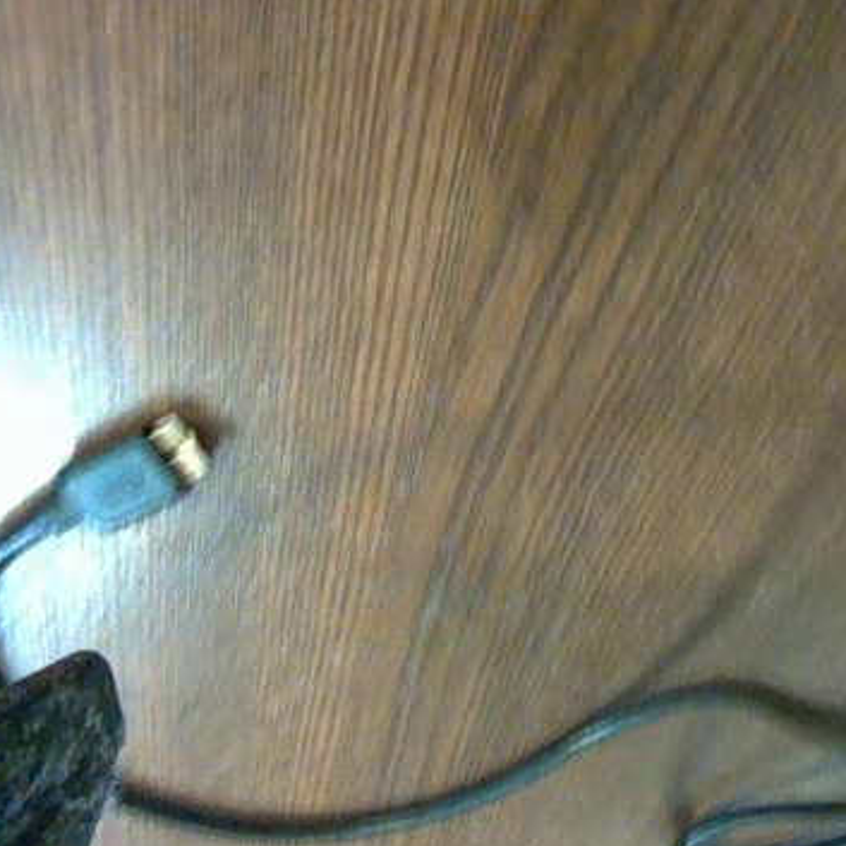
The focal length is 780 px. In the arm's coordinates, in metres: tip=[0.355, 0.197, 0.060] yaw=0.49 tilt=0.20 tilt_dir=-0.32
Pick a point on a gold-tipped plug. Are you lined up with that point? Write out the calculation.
Gold-tipped plug: at (173, 437)
Where the gripper would land: (455, 399)
Error right in the picture ≈ -0.054 m
Error up in the picture ≈ -0.005 m
Picture right, in the arm's axes = (cos(yaw), sin(yaw)) = (cos(0.49), sin(0.49)) = (0.882, 0.471)
Picture up, in the arm's axes = (-sin(yaw), cos(yaw)) = (-0.471, 0.882)
Move = error right × picture right + error up × picture up = -0.054 × (0.882, 0.471) + (-0.005) × (-0.471, 0.882) = (-0.045, -0.030) m
Target = tip + move = (0.355, 0.197) + (-0.045, -0.030) = (0.310, 0.167) m
Distance to move = √((-0.045)² + (-0.030)²) = 0.054 m
Lined up (within 0.02 m)? 0.054 ≥ 0.02, so no
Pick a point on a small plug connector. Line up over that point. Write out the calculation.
Small plug connector: at (118, 485)
Where the gripper would land: (455, 399)
Error right in the picture ≈ -0.066 m
Error up in the picture ≈ -0.013 m
Picture right, in the arm's axes = (cos(yaw), sin(yaw)) = (cos(0.49), sin(0.49)) = (0.882, 0.471)
Picture up, in the arm's axes = (-sin(yaw), cos(yaw)) = (-0.471, 0.882)
Move = error right × picture right + error up × picture up = -0.066 × (0.882, 0.471) + (-0.013) × (-0.471, 0.882) = (-0.052, -0.043) m
Target = tip + move = (0.355, 0.197) + (-0.052, -0.043) = (0.303, 0.154) m
Distance to move = √((-0.052)² + (-0.043)²) = 0.067 m
Already lined up (within 0.02 m)? 0.067 ≥ 0.02, so no
